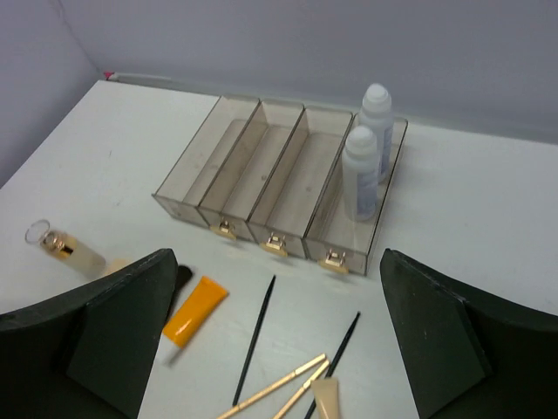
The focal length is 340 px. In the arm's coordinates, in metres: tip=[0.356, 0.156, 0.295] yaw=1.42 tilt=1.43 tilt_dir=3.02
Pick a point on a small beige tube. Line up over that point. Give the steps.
Small beige tube: pixel (324, 388)
Where the gripper would land: (327, 364)
Gap right in the picture ≈ -0.004 m
Gap up in the picture ≈ -0.025 m
Picture right, in the arm's axes = (cos(yaw), sin(yaw)) = (cos(1.42), sin(1.42)) = (0.150, 0.989)
Picture up, in the arm's axes = (-sin(yaw), cos(yaw)) = (-0.989, 0.150)
Move = gap right * picture right + gap up * picture up = -0.004 * (0.150, 0.989) + (-0.025) * (-0.989, 0.150) = (0.024, -0.008) m
Target = tip + move = (0.356, 0.156) + (0.024, -0.008) = (0.380, 0.148) m
Distance to move = sqrt(0.024^2 + (-0.008)^2) = 0.025 m
Lined up already (within 0.02 m)? 0.025 >= 0.02, so no
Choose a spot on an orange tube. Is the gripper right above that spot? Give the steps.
Orange tube: pixel (207, 292)
Where the gripper would land: (327, 364)
Gap right in the picture ≈ -0.151 m
Gap up in the picture ≈ 0.091 m
Picture right, in the arm's axes = (cos(yaw), sin(yaw)) = (cos(1.42), sin(1.42)) = (0.150, 0.989)
Picture up, in the arm's axes = (-sin(yaw), cos(yaw)) = (-0.989, 0.150)
Move = gap right * picture right + gap up * picture up = -0.151 * (0.150, 0.989) + 0.091 * (-0.989, 0.150) = (-0.113, -0.136) m
Target = tip + move = (0.356, 0.156) + (-0.113, -0.136) = (0.243, 0.020) m
Distance to move = sqrt((-0.113)^2 + (-0.136)^2) = 0.177 m
Lined up (within 0.02 m)? 0.177 >= 0.02, so no
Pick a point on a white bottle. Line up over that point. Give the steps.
White bottle: pixel (359, 157)
Where the gripper would land: (327, 364)
Gap right in the picture ≈ 0.059 m
Gap up in the picture ≈ 0.187 m
Picture right, in the arm's axes = (cos(yaw), sin(yaw)) = (cos(1.42), sin(1.42)) = (0.150, 0.989)
Picture up, in the arm's axes = (-sin(yaw), cos(yaw)) = (-0.989, 0.150)
Move = gap right * picture right + gap up * picture up = 0.059 * (0.150, 0.989) + 0.187 * (-0.989, 0.150) = (-0.176, 0.086) m
Target = tip + move = (0.356, 0.156) + (-0.176, 0.086) = (0.180, 0.242) m
Distance to move = sqrt((-0.176)^2 + 0.086^2) = 0.196 m
Lined up already (within 0.02 m)? 0.196 >= 0.02, so no
